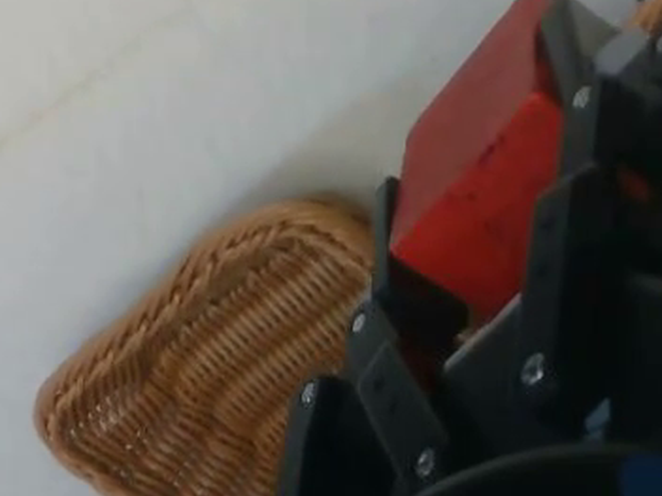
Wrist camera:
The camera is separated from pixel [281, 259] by fifty centimetres.
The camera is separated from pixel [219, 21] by forty-five centimetres.
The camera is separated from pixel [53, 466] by sixty-three centimetres.
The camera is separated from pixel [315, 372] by fifty-three centimetres.
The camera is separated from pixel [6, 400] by sixty centimetres.
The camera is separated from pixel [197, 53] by forty-six centimetres.
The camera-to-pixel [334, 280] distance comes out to fifty-one centimetres.
